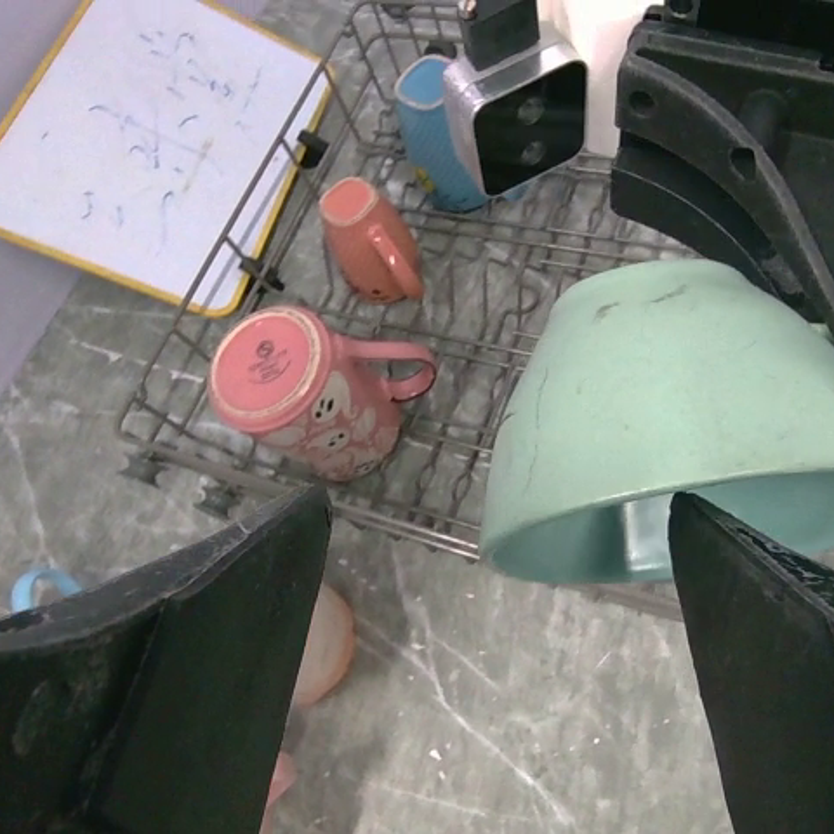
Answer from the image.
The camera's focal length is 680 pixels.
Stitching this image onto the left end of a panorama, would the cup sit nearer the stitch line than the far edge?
yes
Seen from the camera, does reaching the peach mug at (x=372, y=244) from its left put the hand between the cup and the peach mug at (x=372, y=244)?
no
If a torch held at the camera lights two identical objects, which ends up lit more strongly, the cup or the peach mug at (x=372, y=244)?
the cup
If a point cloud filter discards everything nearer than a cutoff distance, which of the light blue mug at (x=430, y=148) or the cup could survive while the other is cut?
the light blue mug
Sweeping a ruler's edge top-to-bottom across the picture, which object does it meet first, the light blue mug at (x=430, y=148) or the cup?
the light blue mug
